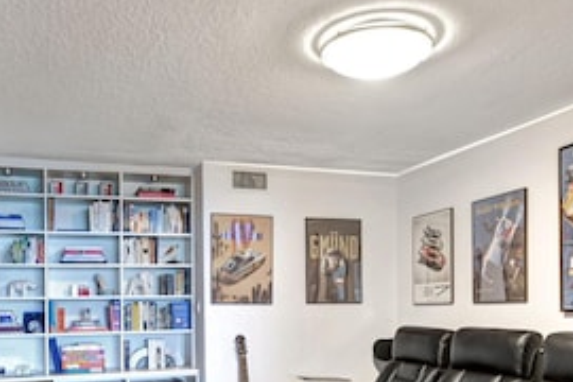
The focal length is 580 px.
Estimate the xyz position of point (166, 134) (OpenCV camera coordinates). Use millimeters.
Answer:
(-823, -357, 3982)

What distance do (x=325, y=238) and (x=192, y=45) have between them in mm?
2718

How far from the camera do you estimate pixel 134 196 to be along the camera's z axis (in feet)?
15.8

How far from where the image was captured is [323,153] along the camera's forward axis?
182 inches

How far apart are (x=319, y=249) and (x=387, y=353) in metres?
1.04

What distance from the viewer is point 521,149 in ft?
12.9

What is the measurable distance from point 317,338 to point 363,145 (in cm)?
168

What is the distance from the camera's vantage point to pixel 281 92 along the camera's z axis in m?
3.25

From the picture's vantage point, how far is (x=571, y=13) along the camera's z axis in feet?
8.09

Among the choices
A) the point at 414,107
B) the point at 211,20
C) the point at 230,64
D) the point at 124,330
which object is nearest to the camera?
the point at 211,20

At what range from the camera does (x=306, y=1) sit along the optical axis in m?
2.29

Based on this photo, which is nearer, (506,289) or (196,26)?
(196,26)

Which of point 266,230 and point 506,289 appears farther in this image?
point 266,230

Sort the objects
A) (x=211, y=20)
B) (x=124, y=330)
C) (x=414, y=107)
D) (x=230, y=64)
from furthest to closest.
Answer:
(x=124, y=330) → (x=414, y=107) → (x=230, y=64) → (x=211, y=20)

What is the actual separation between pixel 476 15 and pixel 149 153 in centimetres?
273

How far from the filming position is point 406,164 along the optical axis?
5033 mm

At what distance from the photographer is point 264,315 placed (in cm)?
471

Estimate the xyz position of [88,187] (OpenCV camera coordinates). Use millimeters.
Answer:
(-1644, -6, 4736)

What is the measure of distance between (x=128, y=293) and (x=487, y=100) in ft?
10.0

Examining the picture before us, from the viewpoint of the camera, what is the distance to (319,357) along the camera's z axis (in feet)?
15.9

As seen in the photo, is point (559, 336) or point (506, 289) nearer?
point (559, 336)

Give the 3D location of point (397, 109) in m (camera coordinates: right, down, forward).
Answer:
(0.64, -0.45, 3.58)

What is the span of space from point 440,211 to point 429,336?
108 centimetres
